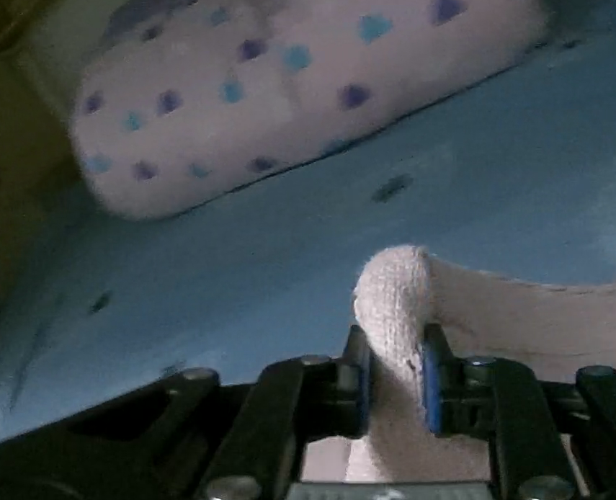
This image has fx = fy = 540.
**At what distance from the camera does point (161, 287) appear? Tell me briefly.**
The estimated depth of point (161, 287) from the camera is 82.8 centimeters.

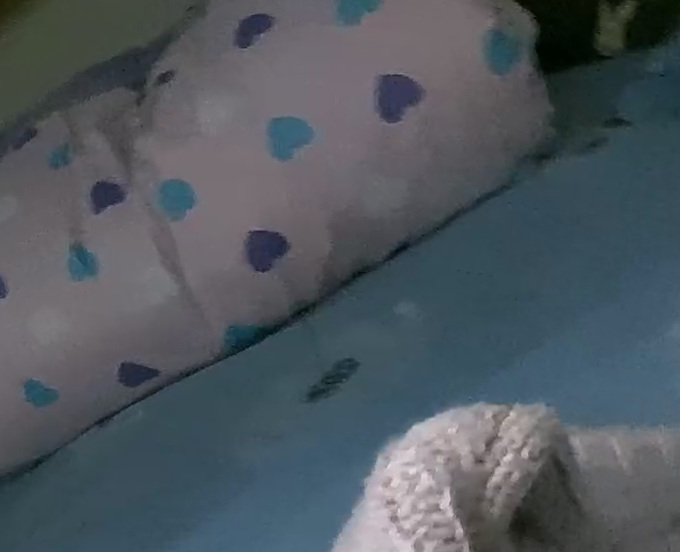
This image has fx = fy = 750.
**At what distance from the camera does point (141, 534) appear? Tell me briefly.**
The estimated depth of point (141, 534) from the camera is 53.7 centimeters.

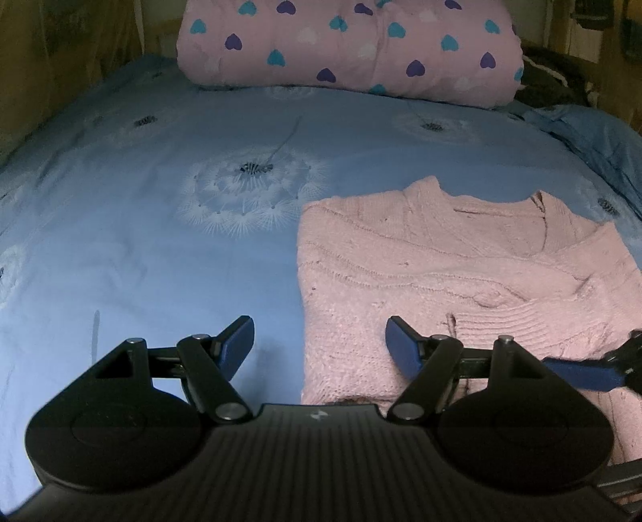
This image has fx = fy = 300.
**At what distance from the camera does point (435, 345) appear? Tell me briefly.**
The estimated depth of point (435, 345) from the camera is 10.8 centimeters.

